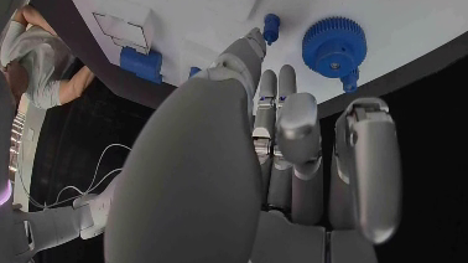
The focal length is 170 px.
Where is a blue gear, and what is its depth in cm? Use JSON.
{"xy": [332, 47], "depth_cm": 12.0}
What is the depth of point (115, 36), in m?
0.176
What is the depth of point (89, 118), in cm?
107.4
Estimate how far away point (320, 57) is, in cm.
13.1
